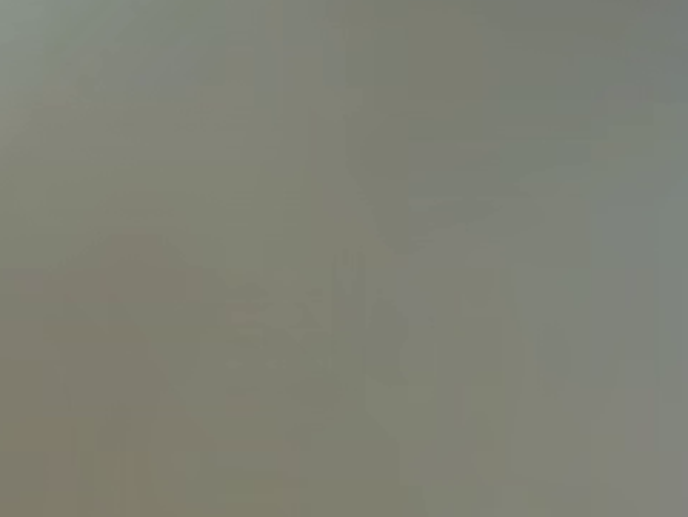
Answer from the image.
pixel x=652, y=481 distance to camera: 706 mm.
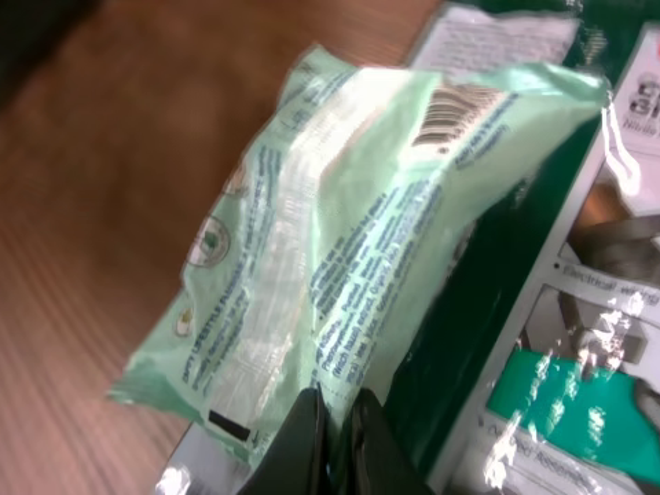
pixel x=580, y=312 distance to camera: 118 mm.
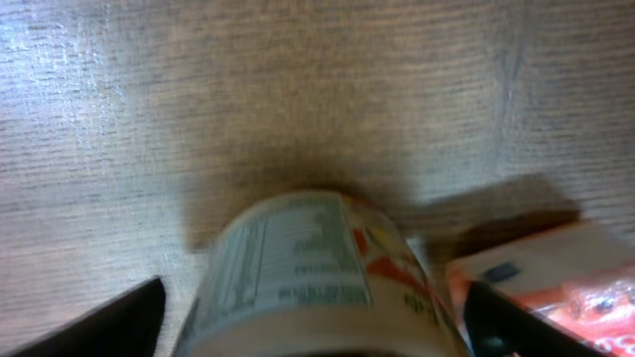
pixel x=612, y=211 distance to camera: 111 mm.
